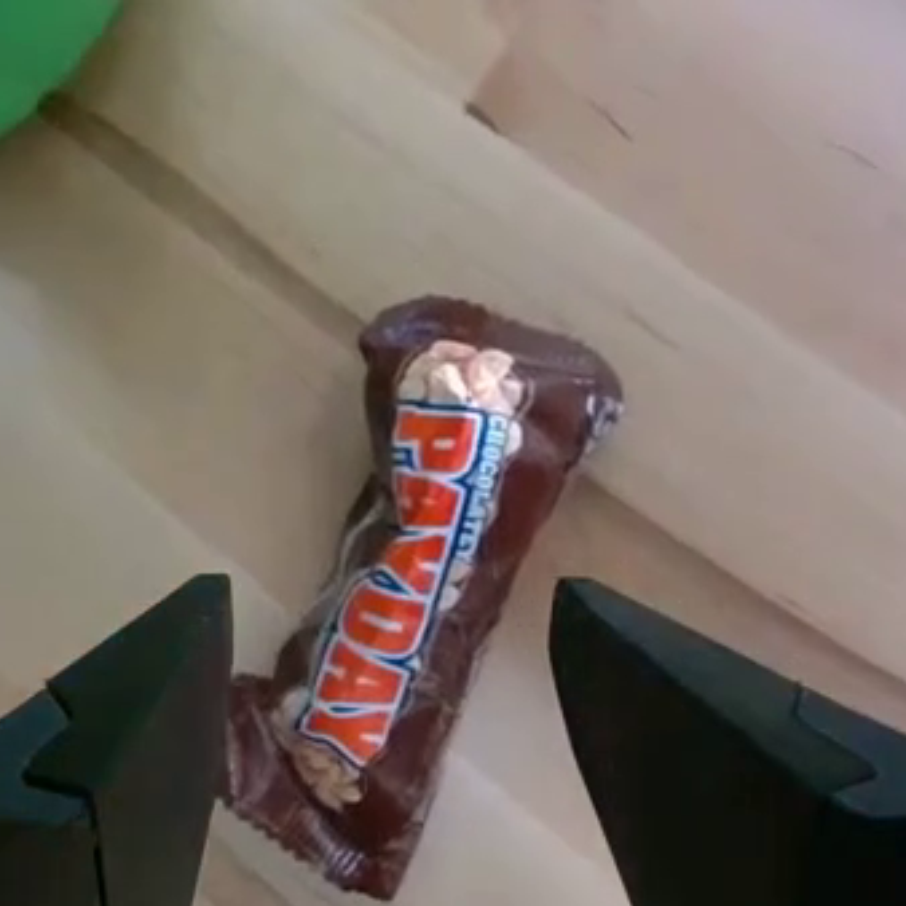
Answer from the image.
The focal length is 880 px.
**Question:** Quick check: fingertips to the dark brown Payday bar located at [403, 580], along the approach axis, how far (centimeters)? A rough figure will do.
**Answer:** 2 cm

